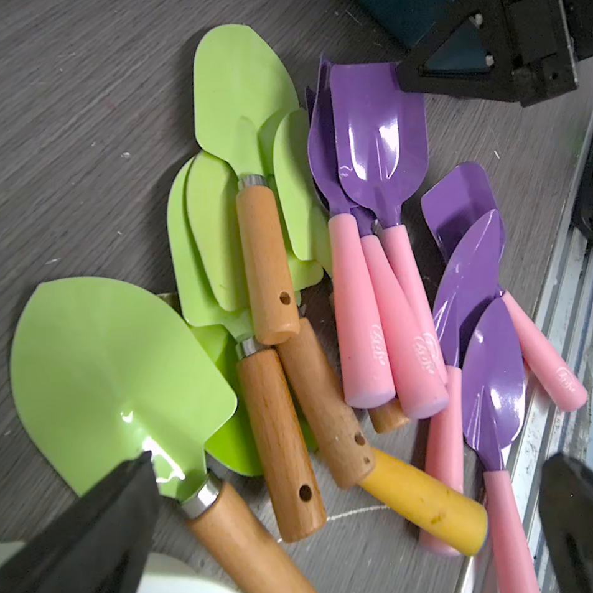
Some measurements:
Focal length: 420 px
Carrying the pink handle near (x=568, y=393) to the brown handle near (x=294, y=491) means a horizontal move to the left in the frame.
In terms of distance from the viewer, the brown handle near (x=294, y=491) is, compared with the purple shovel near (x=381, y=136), closer.
Moving the pink handle near (x=568, y=393) over to the purple shovel requires a horizontal shift in the frame to the left.
